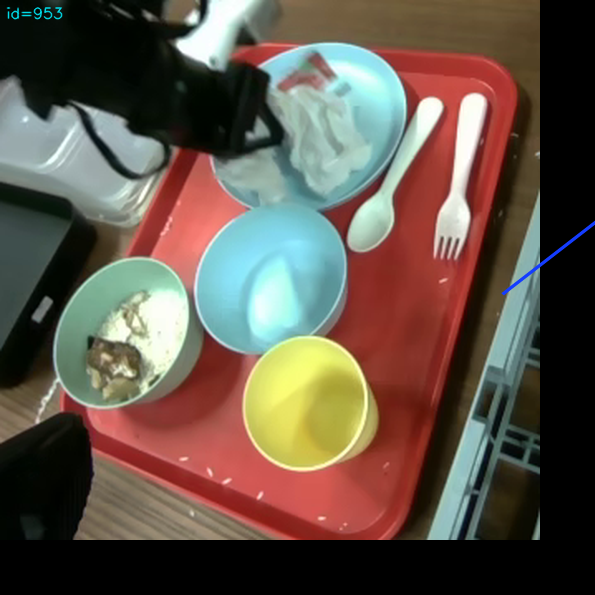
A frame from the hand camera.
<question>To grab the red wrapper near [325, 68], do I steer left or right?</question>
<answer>left</answer>
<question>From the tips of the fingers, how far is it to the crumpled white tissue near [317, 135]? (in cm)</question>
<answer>38.7 cm</answer>
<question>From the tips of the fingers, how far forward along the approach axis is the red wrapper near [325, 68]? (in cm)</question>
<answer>44.8 cm</answer>
